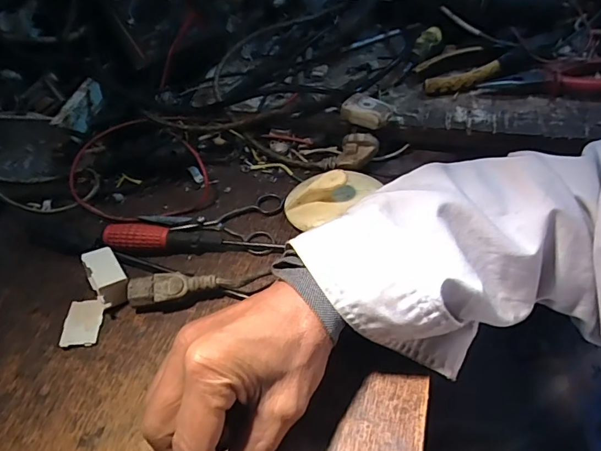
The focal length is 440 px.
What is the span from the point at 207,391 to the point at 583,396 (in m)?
1.063

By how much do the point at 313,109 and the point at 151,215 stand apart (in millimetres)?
192

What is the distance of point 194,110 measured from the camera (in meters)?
0.465

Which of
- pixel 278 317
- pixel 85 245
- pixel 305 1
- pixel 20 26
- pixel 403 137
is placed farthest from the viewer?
pixel 305 1

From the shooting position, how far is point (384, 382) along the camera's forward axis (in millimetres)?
298

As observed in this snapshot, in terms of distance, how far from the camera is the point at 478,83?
1.487 ft

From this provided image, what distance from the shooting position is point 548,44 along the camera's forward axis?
1.576 ft

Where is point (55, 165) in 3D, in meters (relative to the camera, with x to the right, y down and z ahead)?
(-0.258, -0.063, 0.466)

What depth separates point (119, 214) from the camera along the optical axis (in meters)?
0.416

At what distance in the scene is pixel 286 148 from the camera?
1.483 feet

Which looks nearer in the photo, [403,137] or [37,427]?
[37,427]

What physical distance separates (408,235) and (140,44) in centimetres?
40.0

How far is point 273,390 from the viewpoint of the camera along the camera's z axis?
0.241 m

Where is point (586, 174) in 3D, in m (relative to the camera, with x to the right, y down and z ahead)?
(0.208, -0.037, 0.320)

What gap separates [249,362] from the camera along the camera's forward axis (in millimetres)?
232

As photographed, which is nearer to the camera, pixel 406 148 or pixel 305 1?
pixel 406 148

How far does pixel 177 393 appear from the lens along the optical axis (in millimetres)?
243

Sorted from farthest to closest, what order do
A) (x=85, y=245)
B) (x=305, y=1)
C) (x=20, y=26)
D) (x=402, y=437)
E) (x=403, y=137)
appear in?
(x=305, y=1) → (x=20, y=26) → (x=403, y=137) → (x=85, y=245) → (x=402, y=437)

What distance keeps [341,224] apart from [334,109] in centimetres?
19.5

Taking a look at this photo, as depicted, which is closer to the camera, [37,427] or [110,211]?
[37,427]

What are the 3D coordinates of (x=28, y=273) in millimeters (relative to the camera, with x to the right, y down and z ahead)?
(-232, 41, 378)

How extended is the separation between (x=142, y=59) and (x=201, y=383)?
403 mm

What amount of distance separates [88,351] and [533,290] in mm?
324
